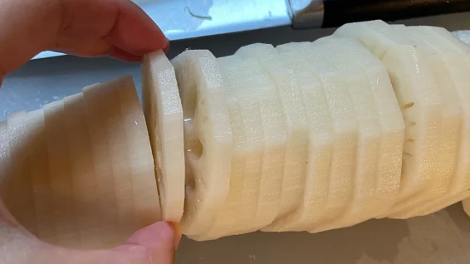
depth of the sliced lotus root located at 203,139 (mm): 290
